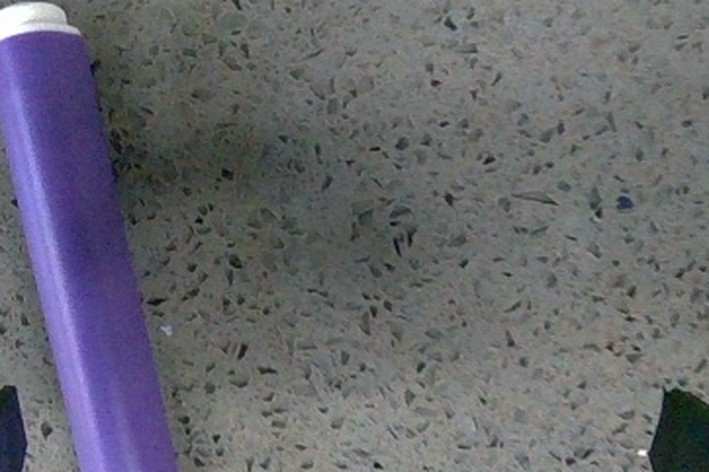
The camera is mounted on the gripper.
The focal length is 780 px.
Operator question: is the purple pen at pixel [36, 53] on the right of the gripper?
No.
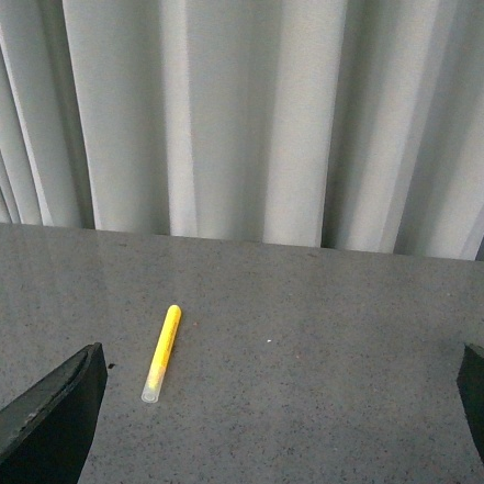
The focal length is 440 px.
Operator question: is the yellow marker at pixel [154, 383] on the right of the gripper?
No.
